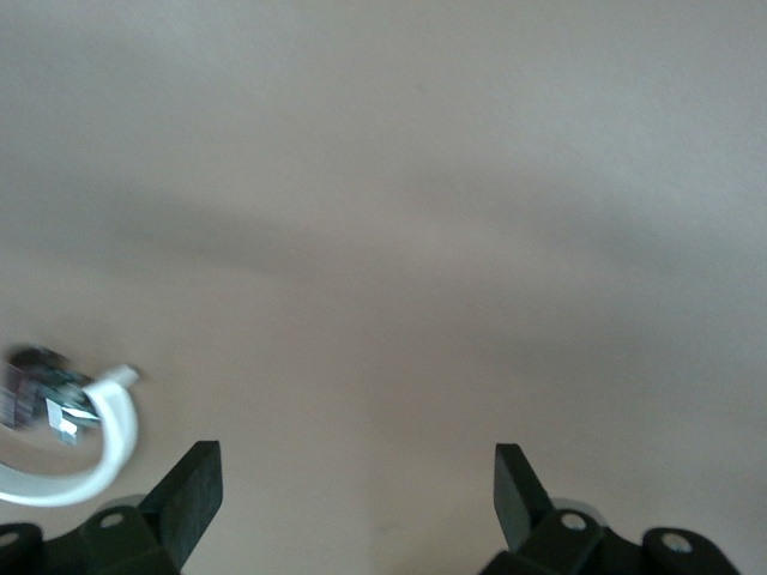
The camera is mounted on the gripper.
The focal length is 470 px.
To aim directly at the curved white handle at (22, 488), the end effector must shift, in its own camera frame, down.
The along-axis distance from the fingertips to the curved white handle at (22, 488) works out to 22.5 cm.
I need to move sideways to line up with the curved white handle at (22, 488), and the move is 30.7 cm left.
